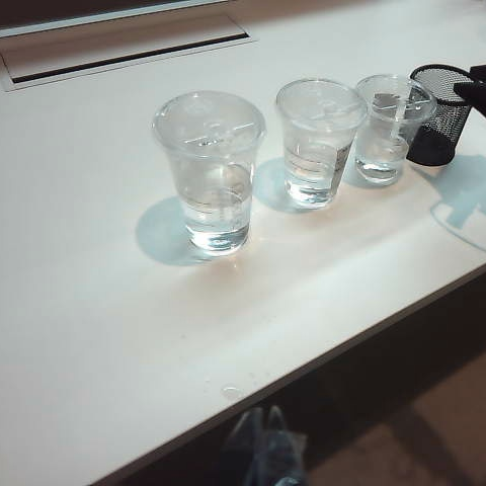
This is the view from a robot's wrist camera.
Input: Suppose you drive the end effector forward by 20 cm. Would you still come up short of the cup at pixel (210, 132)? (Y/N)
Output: Y
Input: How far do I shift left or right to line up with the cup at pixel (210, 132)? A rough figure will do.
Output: Left 8 cm
